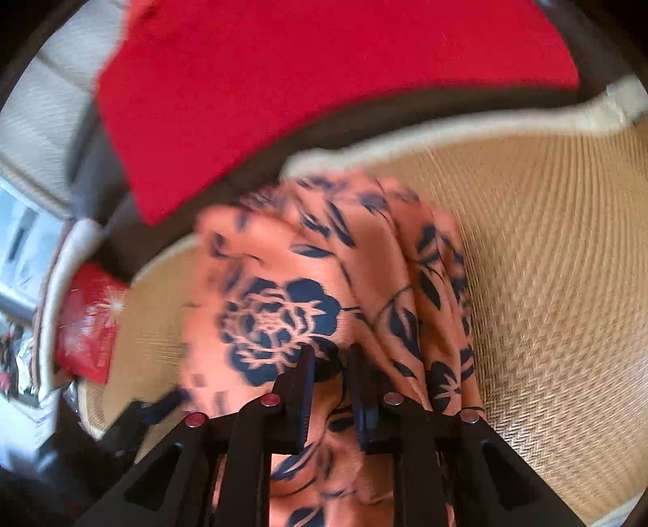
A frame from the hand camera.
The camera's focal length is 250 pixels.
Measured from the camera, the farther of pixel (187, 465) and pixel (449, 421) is pixel (449, 421).
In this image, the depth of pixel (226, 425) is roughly 66 millimeters.
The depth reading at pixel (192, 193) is 363 millimeters.
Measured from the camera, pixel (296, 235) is 129 millimeters away.
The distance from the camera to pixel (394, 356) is 102 millimeters.
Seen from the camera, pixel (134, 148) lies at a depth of 318 millimeters.
